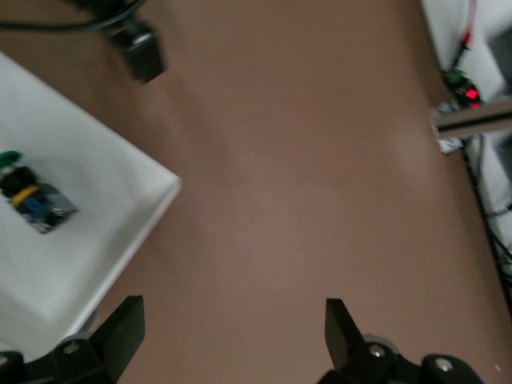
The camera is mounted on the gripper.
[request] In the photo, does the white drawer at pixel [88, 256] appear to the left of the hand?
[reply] yes
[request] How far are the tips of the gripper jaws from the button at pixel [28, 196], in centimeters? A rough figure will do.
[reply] My estimate: 22 centimeters.
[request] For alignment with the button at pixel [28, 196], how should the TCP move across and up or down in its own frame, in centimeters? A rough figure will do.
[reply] Move 19 centimeters left and 4 centimeters up.
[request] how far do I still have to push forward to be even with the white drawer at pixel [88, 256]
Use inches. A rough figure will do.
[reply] 6 inches.
